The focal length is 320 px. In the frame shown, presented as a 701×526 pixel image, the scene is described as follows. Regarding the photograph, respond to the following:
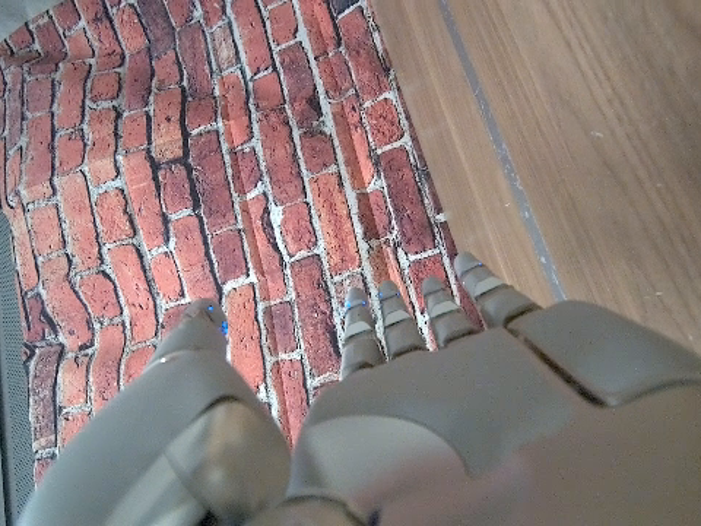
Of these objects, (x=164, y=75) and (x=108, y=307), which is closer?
(x=108, y=307)

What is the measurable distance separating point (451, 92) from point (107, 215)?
0.659 m

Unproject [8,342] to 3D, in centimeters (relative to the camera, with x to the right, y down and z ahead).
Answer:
(-123.4, 26.6, 122.5)

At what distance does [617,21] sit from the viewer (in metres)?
0.146

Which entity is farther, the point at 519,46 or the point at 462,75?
the point at 462,75

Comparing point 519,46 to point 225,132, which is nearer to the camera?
point 519,46

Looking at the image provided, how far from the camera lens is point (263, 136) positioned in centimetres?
64.8

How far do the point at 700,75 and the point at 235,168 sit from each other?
0.637m

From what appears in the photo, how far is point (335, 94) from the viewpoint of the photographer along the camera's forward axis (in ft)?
2.150

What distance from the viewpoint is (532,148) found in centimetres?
24.2

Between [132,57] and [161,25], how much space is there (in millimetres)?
97

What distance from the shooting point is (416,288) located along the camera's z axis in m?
0.546

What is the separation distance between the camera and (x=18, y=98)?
2.479 ft

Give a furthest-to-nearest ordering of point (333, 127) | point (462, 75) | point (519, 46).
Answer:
point (333, 127), point (462, 75), point (519, 46)

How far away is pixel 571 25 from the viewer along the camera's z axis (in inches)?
6.78

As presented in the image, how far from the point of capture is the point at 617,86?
0.155 m

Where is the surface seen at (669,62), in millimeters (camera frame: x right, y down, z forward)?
(130, -75, 128)

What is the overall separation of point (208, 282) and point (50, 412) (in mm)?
367

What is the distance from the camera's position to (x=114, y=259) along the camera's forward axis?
25.54 inches

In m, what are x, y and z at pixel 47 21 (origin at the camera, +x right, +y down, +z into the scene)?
(-0.742, -0.545, 0.848)

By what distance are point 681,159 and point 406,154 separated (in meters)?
0.481

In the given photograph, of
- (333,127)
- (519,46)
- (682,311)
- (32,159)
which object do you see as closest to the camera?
(682,311)

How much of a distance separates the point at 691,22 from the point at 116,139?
0.832 meters
